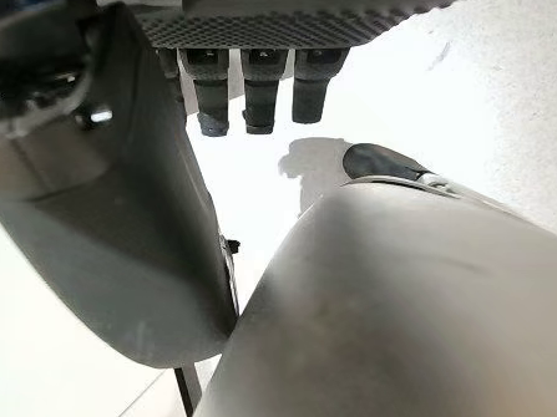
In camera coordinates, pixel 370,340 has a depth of 0.07m.
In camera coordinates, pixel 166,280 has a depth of 0.07m.
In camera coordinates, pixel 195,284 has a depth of 0.07m.
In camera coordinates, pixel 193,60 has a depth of 0.13m.
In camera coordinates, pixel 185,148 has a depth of 0.06m.
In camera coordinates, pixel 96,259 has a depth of 0.06m.
